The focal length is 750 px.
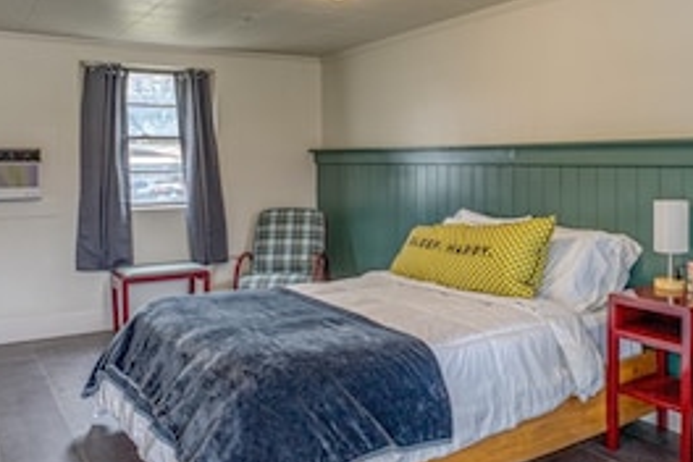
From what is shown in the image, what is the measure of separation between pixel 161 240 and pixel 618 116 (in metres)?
3.91

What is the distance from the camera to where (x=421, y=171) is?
531 centimetres

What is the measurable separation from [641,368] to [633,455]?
42 cm

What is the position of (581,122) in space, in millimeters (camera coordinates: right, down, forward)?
(1325, -614, 4034)

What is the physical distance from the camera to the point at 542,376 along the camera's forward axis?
3.12 metres

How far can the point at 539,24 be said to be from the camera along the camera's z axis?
14.0ft

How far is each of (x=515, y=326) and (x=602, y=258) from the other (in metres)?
0.74

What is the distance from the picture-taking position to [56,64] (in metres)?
5.83

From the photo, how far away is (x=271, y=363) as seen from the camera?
8.77 ft

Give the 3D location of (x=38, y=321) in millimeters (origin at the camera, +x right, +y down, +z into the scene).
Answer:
(-2254, 649, 5923)

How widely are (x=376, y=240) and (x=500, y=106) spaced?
1677 mm

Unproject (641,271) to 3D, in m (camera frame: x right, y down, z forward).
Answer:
(1.50, 0.20, 3.66)

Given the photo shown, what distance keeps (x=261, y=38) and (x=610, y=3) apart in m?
2.84

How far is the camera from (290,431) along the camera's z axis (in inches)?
99.4

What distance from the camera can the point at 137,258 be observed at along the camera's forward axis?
623cm

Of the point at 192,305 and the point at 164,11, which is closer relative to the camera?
the point at 192,305

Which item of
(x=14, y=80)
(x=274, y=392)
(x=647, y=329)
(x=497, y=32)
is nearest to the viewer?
(x=274, y=392)

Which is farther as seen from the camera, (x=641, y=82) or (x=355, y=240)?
(x=355, y=240)

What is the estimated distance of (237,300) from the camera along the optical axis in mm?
3767

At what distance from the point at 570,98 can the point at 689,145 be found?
2.96ft

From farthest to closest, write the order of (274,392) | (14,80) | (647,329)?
(14,80) → (647,329) → (274,392)

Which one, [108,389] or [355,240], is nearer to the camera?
[108,389]

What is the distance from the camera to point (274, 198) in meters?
6.72
